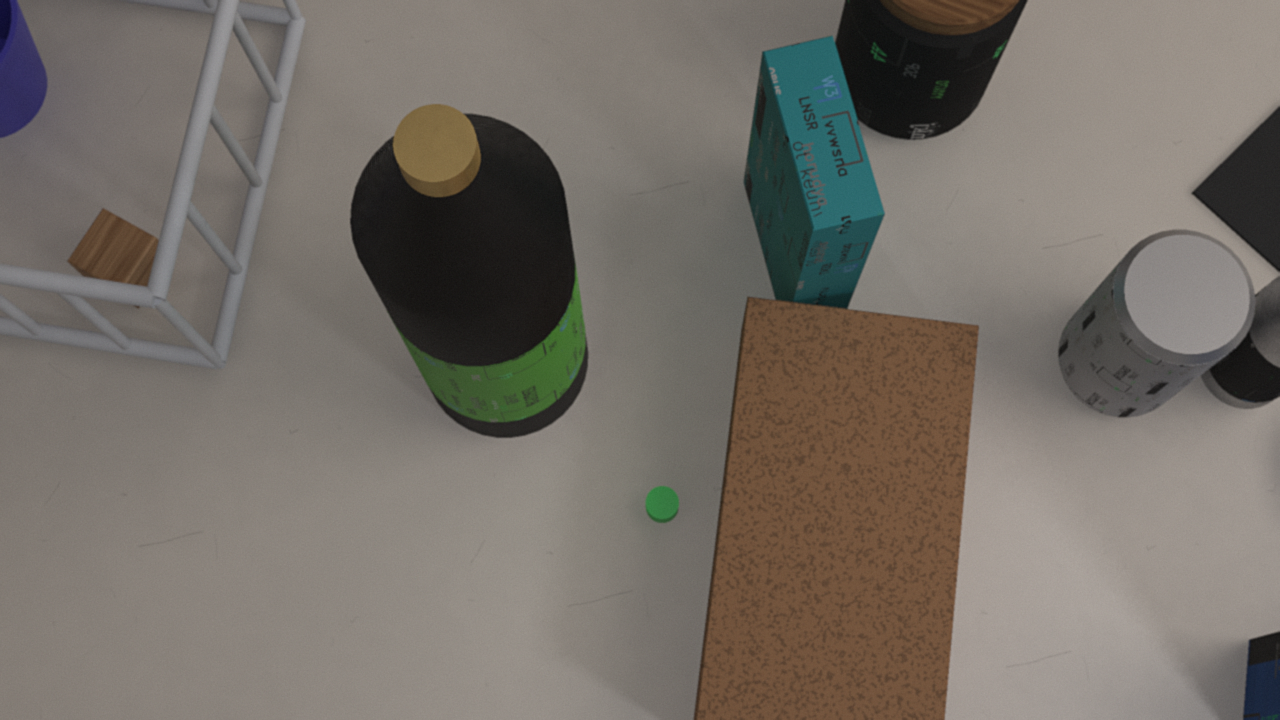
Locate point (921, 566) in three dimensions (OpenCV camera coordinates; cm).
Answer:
(13.6, 9.9, 82.7)

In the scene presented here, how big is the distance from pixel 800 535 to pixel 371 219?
28.0 cm

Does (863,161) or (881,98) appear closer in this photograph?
(863,161)

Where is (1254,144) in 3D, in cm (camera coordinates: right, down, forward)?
(33.7, -11.8, 94.3)

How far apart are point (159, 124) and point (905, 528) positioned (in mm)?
466

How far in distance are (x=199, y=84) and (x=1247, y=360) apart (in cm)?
53.0

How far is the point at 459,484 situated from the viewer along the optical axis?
2.962 feet

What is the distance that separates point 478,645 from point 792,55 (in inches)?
13.36

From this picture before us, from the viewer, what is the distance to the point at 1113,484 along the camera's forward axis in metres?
0.900

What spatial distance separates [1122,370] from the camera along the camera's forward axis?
83.4 centimetres

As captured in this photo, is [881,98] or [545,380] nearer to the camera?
[545,380]

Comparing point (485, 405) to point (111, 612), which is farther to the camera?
point (111, 612)

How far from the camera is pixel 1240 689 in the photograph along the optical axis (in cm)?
87.4

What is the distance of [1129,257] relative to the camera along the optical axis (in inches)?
31.71

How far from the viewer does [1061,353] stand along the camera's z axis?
90.6cm

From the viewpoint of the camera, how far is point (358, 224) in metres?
0.685

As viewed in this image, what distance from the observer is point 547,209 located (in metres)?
0.681

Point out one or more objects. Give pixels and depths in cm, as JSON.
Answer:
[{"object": "bottle", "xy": [475, 267], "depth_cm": 66.4}, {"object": "can", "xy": [1156, 323], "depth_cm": 79.5}]
